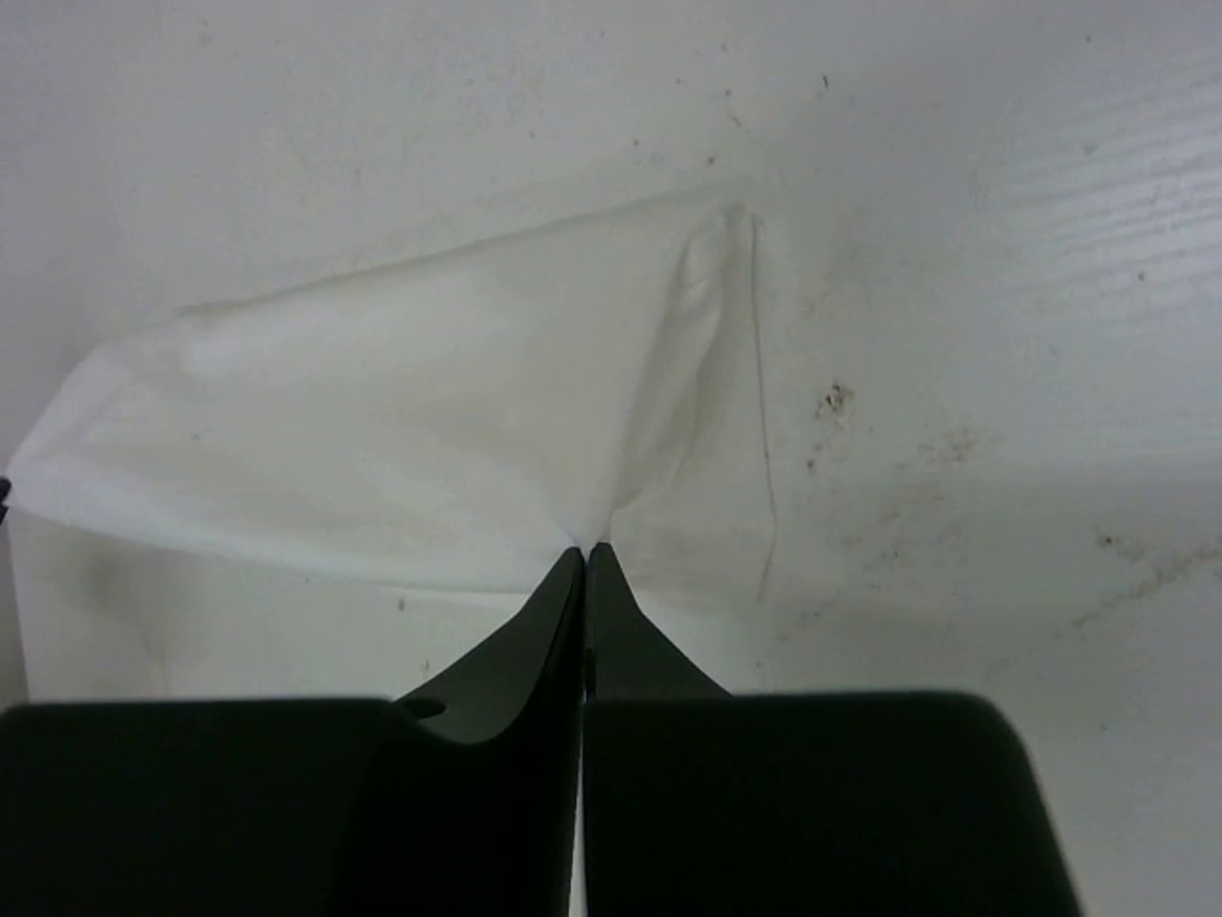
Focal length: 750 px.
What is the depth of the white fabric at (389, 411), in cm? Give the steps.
Physical size ≈ 12.2 cm
Endpoints: (388, 268), (391, 584)
Apparent size = √((391 − 388)² + (584 − 268)²) = 316 px
Depth = focal length × physical size ÷ apparent size = 750 × 12.2 ÷ 316 = 29.0 cm
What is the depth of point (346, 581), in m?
0.331
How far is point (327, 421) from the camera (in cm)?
30.1
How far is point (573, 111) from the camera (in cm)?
23.5
